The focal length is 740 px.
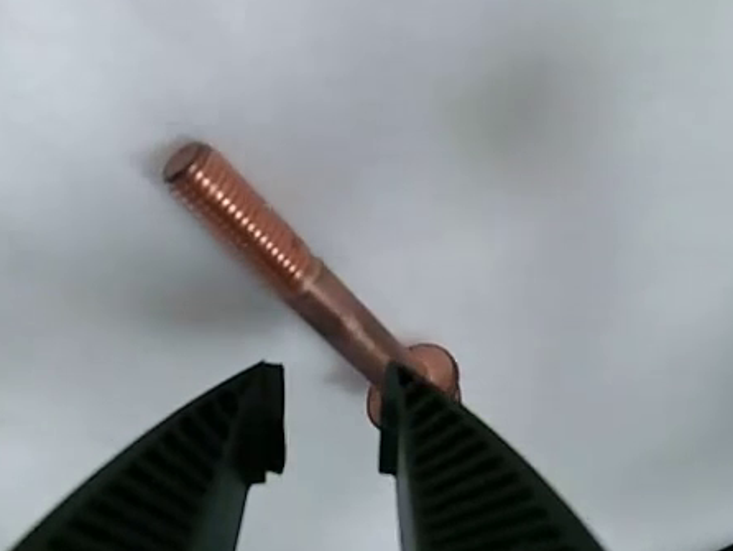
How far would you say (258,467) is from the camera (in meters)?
0.123

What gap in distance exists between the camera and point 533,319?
6.45 inches

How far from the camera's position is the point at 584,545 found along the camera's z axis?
90 mm

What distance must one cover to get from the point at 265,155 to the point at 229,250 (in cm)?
2.2

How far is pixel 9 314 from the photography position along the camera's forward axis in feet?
0.470

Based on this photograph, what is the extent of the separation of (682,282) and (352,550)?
11.8 cm

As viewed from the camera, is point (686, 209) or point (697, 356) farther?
point (697, 356)

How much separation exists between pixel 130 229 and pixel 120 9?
0.041m

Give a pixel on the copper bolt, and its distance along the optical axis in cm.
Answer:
(283, 267), 13.7 cm

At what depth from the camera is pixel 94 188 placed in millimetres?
128

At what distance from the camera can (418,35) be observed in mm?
119

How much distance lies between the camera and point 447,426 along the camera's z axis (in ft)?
0.380

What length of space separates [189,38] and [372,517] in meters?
0.141

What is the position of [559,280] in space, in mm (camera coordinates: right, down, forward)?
(40, 1, 157)

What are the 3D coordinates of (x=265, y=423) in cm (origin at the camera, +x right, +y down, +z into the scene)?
(-1.7, 2.5, 12.2)

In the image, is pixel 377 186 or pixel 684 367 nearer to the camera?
pixel 377 186

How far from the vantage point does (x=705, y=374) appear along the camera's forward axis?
0.183m

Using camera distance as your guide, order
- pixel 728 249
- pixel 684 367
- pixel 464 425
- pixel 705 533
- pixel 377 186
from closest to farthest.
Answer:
pixel 464 425, pixel 377 186, pixel 728 249, pixel 684 367, pixel 705 533
